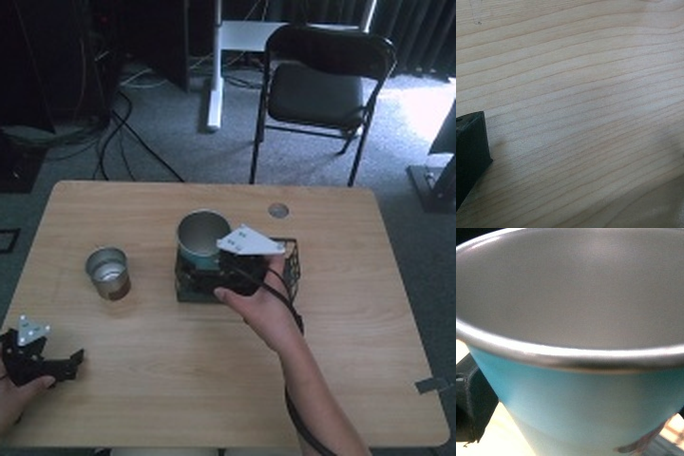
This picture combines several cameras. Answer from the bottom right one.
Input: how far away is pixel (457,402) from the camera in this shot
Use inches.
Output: 2.6
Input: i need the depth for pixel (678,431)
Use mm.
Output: 285
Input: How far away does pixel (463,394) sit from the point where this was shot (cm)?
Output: 6.5
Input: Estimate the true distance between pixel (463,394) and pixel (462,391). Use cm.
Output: 0.1
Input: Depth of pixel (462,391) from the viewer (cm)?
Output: 6.5
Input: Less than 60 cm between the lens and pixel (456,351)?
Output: Yes
